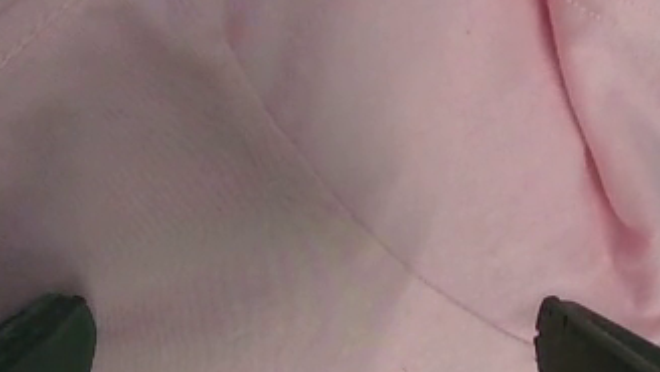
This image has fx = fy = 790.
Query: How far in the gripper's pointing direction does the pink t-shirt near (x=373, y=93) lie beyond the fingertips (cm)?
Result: 5.2 cm
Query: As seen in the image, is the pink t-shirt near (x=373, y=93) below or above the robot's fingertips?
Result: above
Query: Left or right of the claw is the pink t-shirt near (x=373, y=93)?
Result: right
